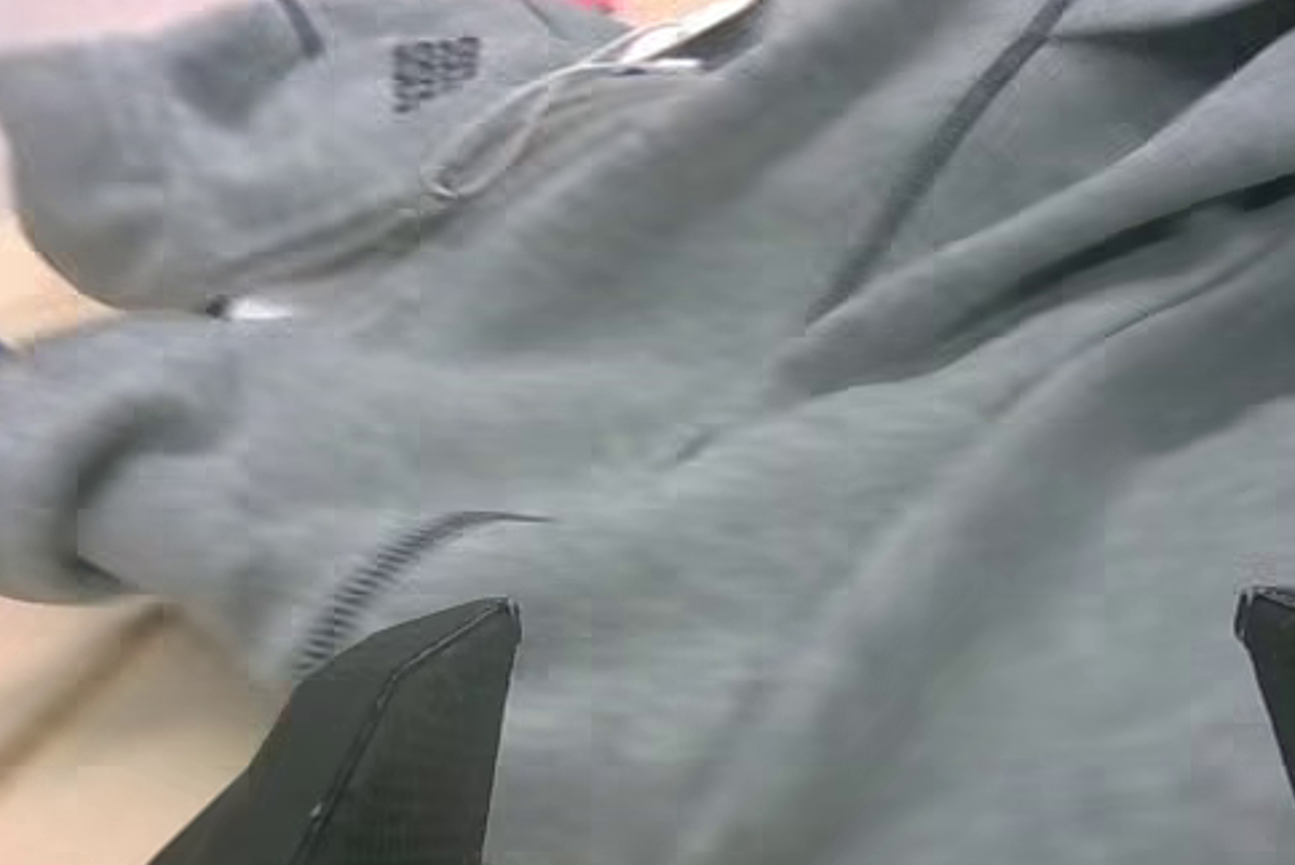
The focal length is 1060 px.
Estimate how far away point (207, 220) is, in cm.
28.9
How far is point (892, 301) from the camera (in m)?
0.206
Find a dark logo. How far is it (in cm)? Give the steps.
Location: (432, 68)
Edge pixels: (394, 78), (477, 71)
Size in the image = sqrt((477 - 394)^2 + (78 - 71)^2) = 83 px
Physical size: about 2.5 cm
Distance from the camera = focal length * physical size / size in the image = 1060 * 2.5 / 83 = 31.9 cm
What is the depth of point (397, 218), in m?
0.280
